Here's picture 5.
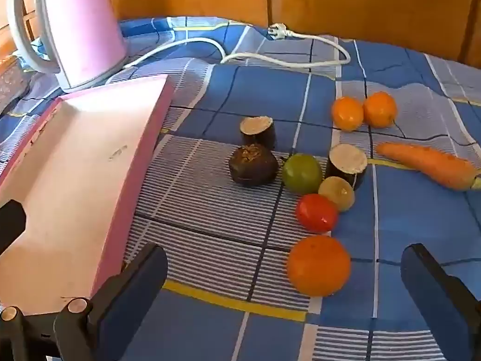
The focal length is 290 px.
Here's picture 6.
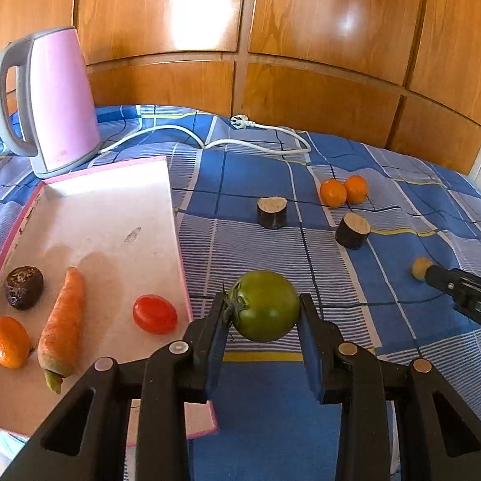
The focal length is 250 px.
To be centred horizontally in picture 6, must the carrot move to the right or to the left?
right
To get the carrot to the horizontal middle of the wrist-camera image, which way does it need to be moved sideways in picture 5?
left
